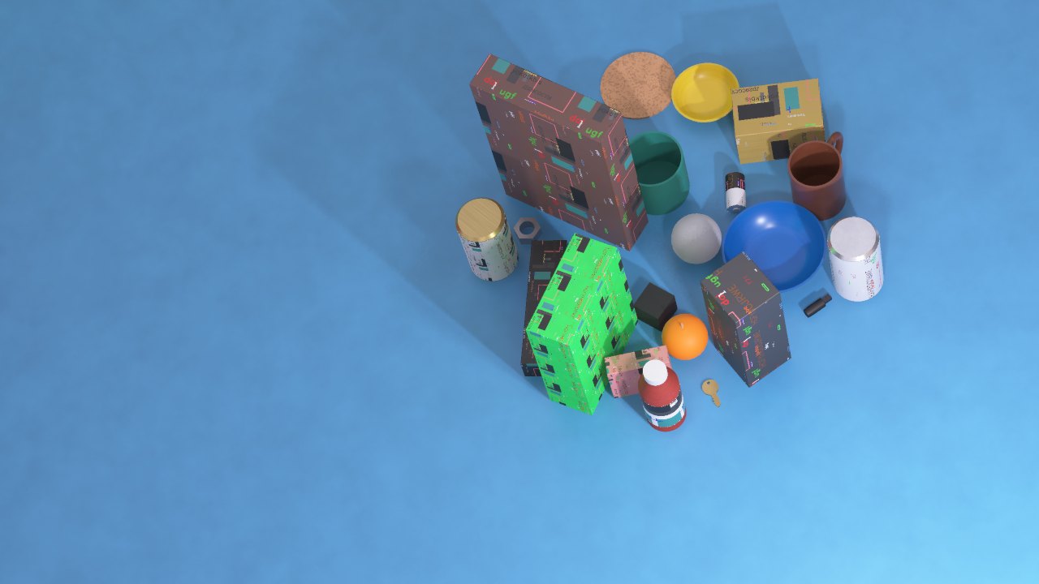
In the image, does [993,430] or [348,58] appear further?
[348,58]

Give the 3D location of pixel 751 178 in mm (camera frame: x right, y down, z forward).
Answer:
(310, -153, 3990)

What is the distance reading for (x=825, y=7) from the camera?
409.2cm

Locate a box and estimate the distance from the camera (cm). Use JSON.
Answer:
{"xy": [746, 319], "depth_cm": 369.3}

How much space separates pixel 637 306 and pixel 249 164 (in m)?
0.610

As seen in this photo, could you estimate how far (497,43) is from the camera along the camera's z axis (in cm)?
414.9

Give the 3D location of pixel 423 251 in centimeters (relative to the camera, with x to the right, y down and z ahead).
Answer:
(-13.0, -5.5, 401.8)

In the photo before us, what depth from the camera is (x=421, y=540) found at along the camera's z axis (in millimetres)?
3827

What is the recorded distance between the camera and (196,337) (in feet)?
13.165

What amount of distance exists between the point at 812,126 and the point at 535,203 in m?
0.386

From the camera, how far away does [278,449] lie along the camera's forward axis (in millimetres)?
3917

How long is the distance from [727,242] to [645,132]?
0.185m

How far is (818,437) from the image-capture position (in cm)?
380.5

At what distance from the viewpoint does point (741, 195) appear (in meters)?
3.954

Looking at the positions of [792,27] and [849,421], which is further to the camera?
[792,27]

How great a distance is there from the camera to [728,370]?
3.868 meters

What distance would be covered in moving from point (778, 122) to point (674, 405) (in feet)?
1.390
